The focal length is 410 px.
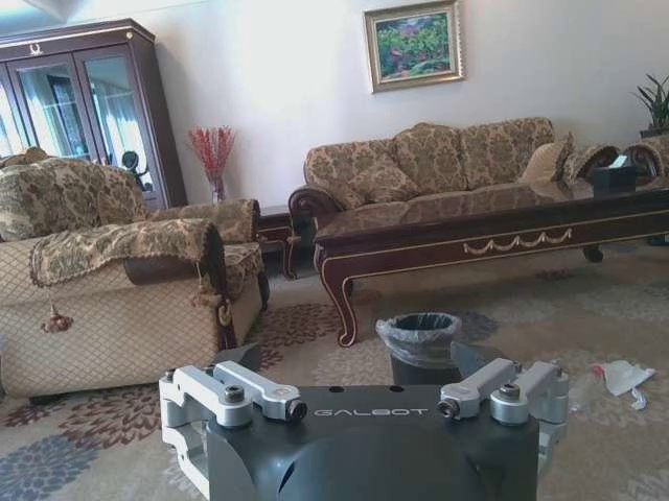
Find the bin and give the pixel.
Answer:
(420,344)

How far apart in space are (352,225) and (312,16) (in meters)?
2.457

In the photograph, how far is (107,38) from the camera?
3.069 meters

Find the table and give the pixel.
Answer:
(491, 224)

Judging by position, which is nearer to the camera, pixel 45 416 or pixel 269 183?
pixel 45 416

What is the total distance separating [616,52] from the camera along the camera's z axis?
3.472 m

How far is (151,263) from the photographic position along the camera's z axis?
54.60 inches

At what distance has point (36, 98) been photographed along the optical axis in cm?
325.7

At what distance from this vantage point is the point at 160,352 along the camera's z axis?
158.4 centimetres

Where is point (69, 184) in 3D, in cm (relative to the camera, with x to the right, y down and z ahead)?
(-114.5, -31.0, 175.1)

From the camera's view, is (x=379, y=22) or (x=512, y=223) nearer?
(x=512, y=223)

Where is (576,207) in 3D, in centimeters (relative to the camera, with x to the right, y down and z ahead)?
(98.3, -20.2, 167.9)

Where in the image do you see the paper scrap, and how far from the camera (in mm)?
[624, 376], 1285 mm

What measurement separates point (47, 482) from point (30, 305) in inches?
25.63

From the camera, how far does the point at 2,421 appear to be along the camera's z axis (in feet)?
5.190

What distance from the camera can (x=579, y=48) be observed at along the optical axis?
136.78 inches

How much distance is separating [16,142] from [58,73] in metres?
0.646

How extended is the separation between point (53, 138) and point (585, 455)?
13.195 feet

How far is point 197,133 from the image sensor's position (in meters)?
3.398

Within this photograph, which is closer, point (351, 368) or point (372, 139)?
point (351, 368)
